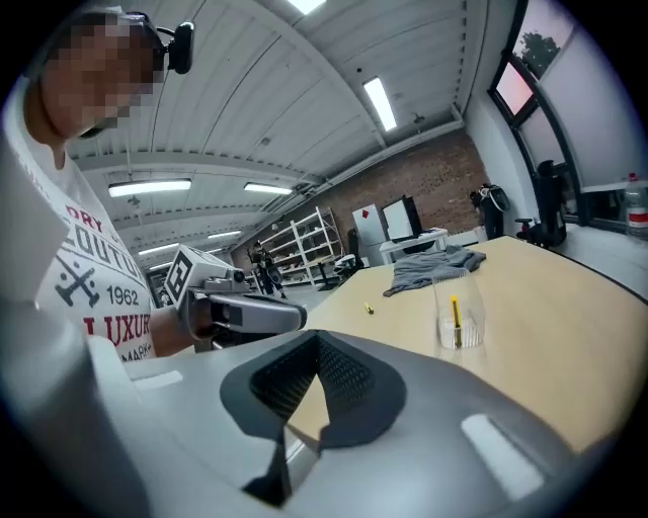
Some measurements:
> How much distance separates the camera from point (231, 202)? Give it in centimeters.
About 372.1 cm
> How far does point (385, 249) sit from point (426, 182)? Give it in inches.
About 97.8 in
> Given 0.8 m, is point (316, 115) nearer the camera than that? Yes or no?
No
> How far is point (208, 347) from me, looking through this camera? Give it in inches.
About 6.9 in
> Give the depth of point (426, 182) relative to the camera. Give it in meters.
About 2.880 m
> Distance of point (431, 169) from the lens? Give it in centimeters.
About 272.9 cm
